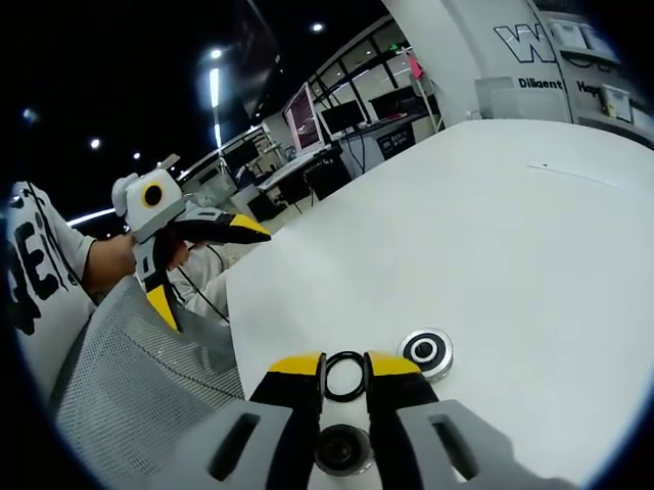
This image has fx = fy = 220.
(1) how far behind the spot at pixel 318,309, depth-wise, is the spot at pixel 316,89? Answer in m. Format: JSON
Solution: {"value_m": 3.546}
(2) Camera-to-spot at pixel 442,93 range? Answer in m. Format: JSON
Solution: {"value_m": 1.728}
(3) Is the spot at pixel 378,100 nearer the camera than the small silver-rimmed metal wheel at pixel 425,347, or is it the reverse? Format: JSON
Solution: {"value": "small silver-rimmed metal wheel at pixel 425,347"}
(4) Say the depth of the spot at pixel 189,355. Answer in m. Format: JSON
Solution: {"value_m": 0.206}
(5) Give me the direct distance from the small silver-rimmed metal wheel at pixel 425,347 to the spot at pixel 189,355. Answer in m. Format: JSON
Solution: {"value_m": 0.271}
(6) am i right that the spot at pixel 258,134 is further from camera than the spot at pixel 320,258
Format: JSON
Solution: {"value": true}
